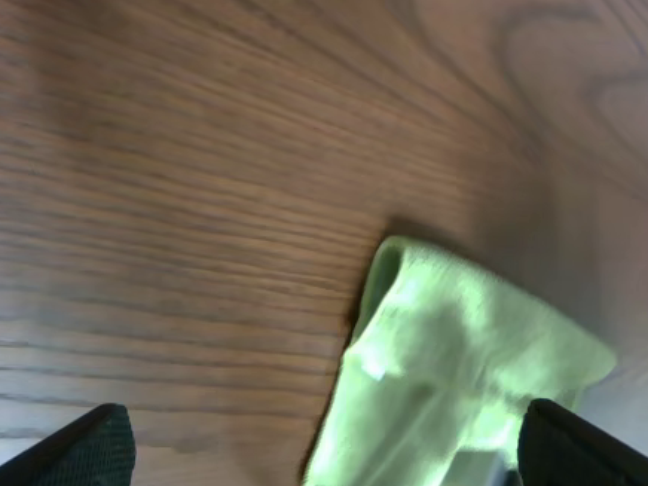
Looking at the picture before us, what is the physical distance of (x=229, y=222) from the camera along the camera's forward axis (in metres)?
0.213

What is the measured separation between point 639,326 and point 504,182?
324 mm

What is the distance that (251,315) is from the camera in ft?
0.765

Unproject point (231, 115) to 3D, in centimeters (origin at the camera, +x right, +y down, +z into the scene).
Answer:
(-3.8, -5.3, 19.9)

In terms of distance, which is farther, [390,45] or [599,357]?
[599,357]

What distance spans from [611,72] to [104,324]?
36.5 cm

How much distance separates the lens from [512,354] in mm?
351

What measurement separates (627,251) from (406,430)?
28.8cm

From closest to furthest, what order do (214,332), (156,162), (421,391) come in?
(156,162), (214,332), (421,391)

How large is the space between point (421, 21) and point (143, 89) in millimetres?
140

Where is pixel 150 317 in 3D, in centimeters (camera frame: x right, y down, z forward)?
(-7.4, 3.2, 20.4)

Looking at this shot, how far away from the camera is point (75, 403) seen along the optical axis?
19.6 centimetres

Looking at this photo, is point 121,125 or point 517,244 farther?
point 517,244

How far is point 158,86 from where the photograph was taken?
0.593 ft

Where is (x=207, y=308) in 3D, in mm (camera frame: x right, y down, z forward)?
(-53, 30, 219)

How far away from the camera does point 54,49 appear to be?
6.27 inches

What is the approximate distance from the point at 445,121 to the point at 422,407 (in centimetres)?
17.8

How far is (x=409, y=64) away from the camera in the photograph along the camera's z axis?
0.243 metres

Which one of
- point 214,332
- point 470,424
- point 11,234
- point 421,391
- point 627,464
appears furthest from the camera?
point 470,424

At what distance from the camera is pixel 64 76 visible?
0.163 metres

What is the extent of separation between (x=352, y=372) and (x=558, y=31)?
0.243 meters

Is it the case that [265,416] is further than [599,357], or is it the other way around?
[599,357]

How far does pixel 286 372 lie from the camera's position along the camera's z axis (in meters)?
0.255
